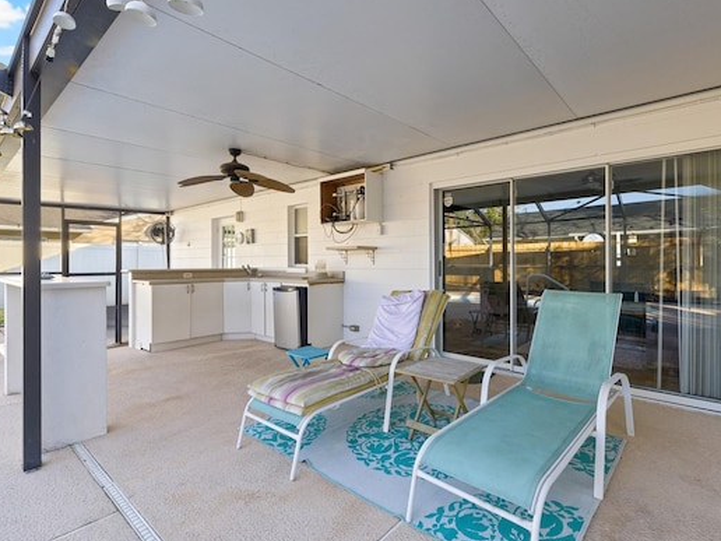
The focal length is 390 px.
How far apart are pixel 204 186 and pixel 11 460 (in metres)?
4.89

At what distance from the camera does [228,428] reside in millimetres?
2964

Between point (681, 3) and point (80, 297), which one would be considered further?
point (80, 297)

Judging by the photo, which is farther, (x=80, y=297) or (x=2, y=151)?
(x=2, y=151)

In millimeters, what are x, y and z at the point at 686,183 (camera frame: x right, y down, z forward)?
(2754, -731, 3051)

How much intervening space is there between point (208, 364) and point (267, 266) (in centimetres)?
262

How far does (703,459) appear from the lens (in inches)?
89.1

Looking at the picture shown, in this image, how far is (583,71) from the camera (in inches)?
104

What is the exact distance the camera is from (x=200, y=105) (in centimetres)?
340

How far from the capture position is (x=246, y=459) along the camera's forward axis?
249 centimetres

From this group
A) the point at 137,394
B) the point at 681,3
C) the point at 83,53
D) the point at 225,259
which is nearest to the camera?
the point at 681,3

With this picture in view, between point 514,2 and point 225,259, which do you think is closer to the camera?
point 514,2

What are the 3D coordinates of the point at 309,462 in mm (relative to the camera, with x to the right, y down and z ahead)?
(-305, 1180, 2426)

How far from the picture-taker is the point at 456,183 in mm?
4491

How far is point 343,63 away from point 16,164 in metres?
5.28

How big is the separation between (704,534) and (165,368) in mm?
4870

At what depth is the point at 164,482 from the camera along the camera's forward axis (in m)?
2.25

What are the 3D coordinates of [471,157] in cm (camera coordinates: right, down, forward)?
(129, -130, 433)

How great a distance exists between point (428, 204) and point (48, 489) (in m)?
4.07

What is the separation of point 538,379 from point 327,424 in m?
1.58

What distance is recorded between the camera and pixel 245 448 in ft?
8.65

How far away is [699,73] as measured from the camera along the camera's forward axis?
8.52 feet

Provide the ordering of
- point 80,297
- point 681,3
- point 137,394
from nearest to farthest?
point 681,3 < point 80,297 < point 137,394
